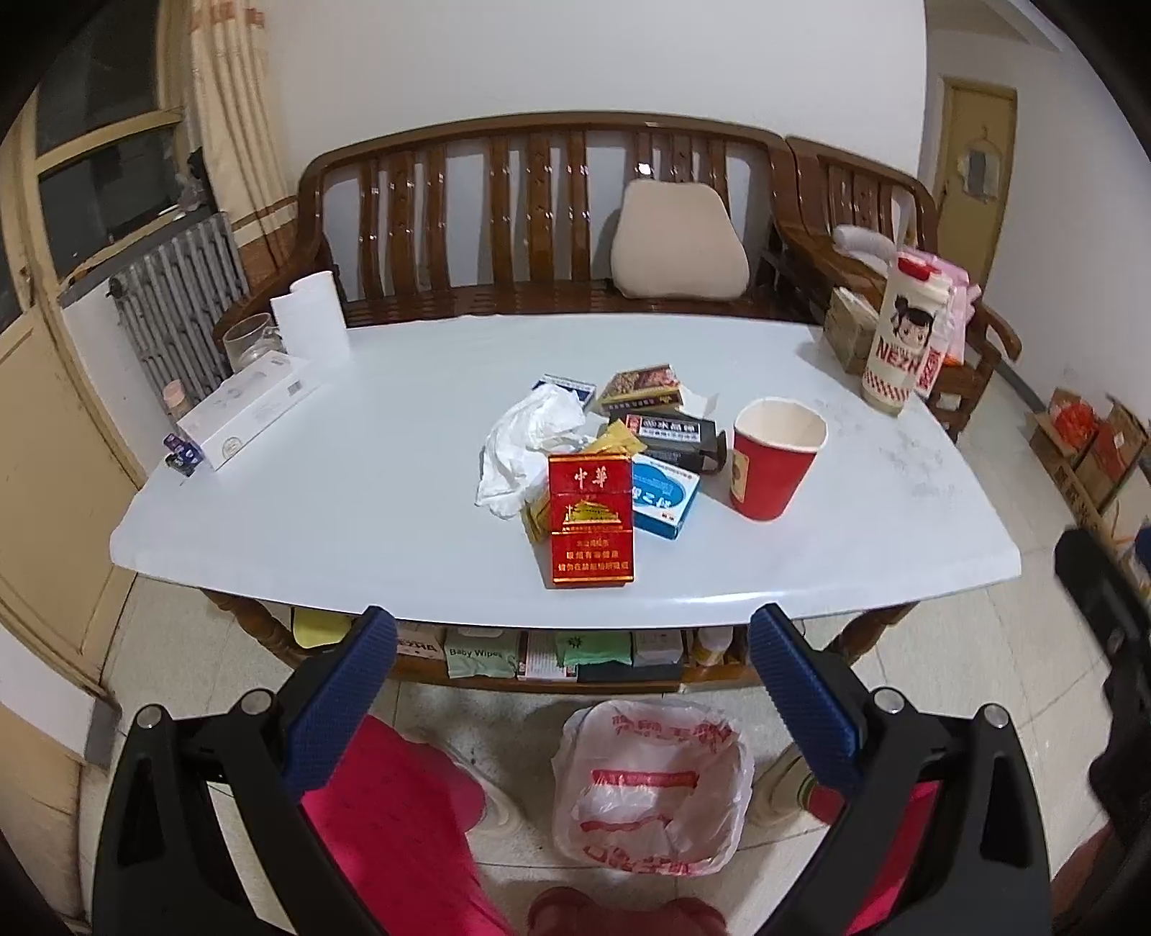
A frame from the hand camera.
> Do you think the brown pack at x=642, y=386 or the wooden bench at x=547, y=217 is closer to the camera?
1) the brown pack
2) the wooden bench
1
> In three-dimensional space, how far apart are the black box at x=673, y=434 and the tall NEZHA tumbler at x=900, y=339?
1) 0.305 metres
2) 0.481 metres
1
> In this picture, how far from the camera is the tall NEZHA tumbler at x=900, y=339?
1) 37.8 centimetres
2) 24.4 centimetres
1
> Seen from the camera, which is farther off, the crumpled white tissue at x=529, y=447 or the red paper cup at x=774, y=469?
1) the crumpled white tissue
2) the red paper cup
1
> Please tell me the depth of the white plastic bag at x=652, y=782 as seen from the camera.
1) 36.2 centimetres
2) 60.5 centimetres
2
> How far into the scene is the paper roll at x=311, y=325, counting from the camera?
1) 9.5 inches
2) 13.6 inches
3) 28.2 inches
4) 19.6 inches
4
